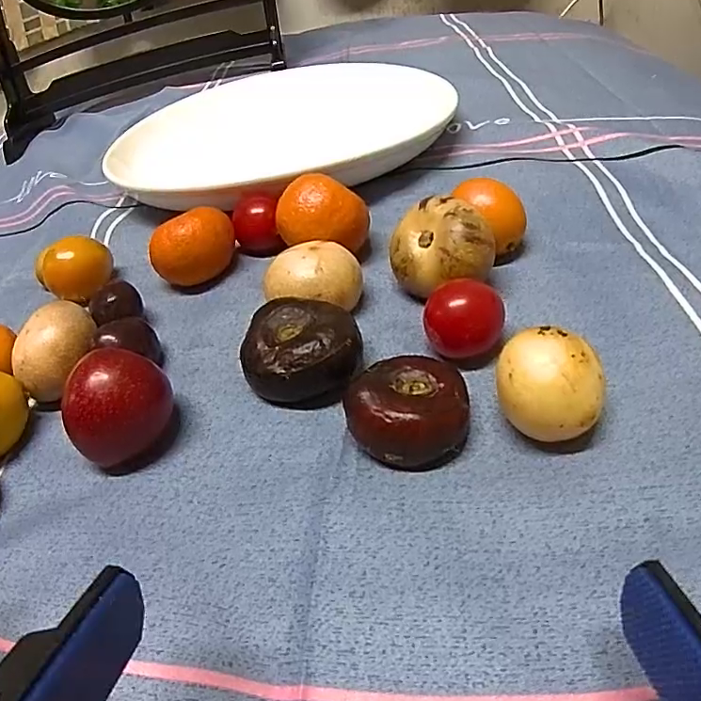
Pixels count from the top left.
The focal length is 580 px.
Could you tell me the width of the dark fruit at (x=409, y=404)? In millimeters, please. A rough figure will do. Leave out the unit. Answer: 39
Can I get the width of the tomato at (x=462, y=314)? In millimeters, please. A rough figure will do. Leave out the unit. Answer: 29
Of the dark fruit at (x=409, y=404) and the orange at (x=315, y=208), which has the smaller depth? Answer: dark fruit
